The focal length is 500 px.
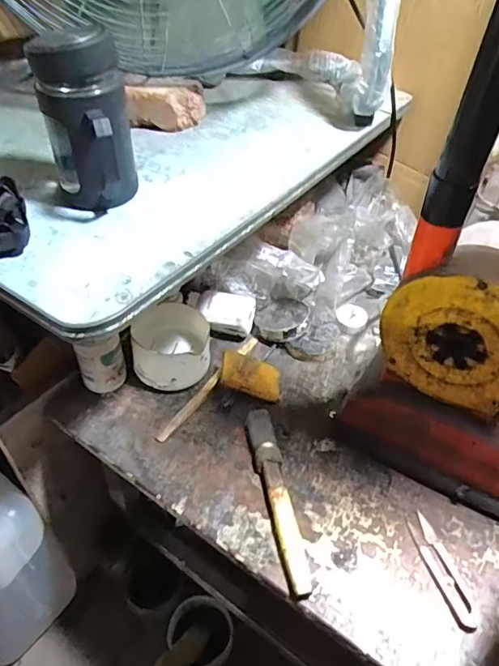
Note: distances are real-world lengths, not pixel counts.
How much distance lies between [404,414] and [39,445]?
405mm

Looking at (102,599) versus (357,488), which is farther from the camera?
(102,599)

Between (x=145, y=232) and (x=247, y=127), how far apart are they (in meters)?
0.262

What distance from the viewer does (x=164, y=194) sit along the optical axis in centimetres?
52.4

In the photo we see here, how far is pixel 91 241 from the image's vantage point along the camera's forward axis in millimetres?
458

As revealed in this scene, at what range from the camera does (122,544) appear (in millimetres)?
731

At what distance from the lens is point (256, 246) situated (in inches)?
23.90

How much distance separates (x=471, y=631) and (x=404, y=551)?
0.076 meters

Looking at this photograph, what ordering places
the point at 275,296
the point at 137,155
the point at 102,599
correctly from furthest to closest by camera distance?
the point at 102,599, the point at 275,296, the point at 137,155

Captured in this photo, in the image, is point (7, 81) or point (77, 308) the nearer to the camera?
point (77, 308)

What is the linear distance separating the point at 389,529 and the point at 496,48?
39.5cm

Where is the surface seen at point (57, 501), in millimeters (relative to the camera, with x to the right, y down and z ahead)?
(-244, 215, 629)

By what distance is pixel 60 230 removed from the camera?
46.8 centimetres

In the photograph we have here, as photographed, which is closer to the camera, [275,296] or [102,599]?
[275,296]

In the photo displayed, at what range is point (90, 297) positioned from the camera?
0.396 metres

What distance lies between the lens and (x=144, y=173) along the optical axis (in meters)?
0.548

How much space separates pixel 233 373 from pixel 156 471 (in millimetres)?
134

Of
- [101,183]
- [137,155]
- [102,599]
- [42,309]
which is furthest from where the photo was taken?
[102,599]

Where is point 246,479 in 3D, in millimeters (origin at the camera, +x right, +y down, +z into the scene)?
(-3, 147, 499)

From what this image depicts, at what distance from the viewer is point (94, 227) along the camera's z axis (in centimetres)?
47.7

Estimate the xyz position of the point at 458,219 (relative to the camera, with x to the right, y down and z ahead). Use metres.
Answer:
(0.158, -0.086, 0.376)

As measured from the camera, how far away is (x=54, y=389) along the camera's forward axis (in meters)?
0.556

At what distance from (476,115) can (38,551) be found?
2.214ft
